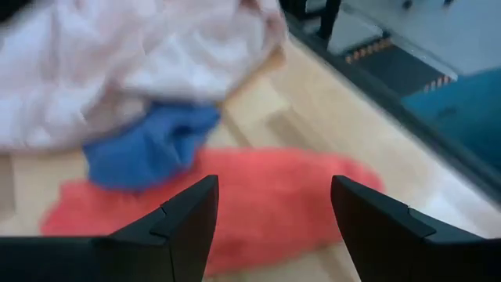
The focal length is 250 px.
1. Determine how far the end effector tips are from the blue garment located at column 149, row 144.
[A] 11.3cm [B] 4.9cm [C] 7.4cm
C
